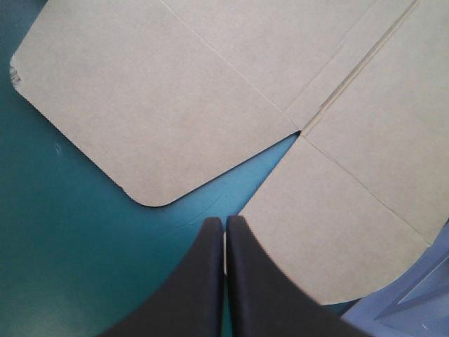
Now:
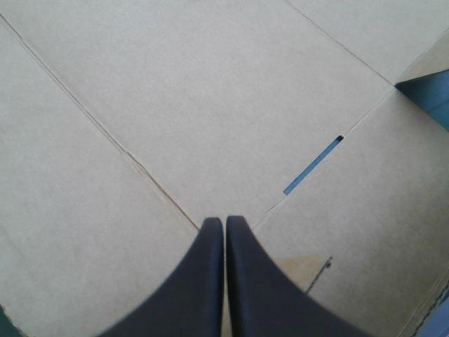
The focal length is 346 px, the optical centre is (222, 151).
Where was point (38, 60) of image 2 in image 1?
out of view
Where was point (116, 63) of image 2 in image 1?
out of view
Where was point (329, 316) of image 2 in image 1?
on the gripper
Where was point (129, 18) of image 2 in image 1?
out of view
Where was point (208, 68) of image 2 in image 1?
out of view
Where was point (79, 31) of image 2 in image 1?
out of view
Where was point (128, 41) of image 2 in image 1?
out of view
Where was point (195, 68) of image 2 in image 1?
out of view
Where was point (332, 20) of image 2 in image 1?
out of view
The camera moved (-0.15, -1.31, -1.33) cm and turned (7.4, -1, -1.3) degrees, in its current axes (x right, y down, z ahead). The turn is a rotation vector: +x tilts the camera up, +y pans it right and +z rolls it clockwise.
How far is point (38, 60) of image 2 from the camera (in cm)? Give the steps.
Match in image 1: out of view, so can't triangulate
Depth by eye ~ 24.3 cm
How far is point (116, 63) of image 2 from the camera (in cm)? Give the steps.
Match in image 1: out of view, so can't triangulate
Depth by eye ~ 24.6 cm
